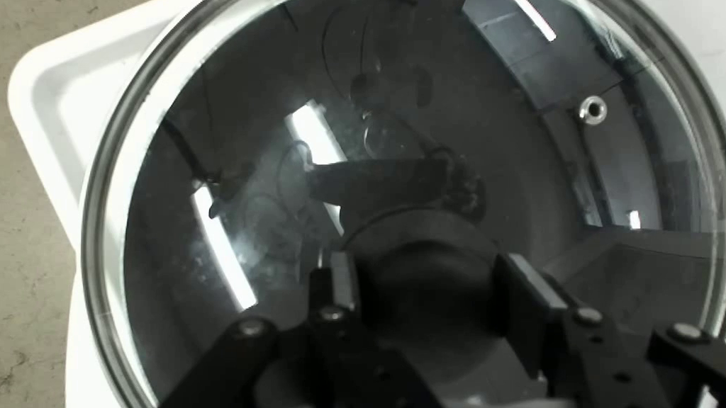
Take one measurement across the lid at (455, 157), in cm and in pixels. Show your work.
True size ~ 25.4 cm
Opposite edges: (84, 214), (719, 117)
Size in the image = sqrt((719 - 84)**2 + (214 - 117)**2) = 642 px
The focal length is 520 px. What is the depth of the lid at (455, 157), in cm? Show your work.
Distance = focal length * true size / size in the image = 520 * 25.4 / 642 = 20.6 cm
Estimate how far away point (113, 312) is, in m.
0.214
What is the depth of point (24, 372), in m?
1.125
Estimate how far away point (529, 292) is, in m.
0.140
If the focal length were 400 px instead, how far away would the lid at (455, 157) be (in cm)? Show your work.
Distance = focal length * true size / size in the image = 400 * 25.4 / 642 = 15.8 cm
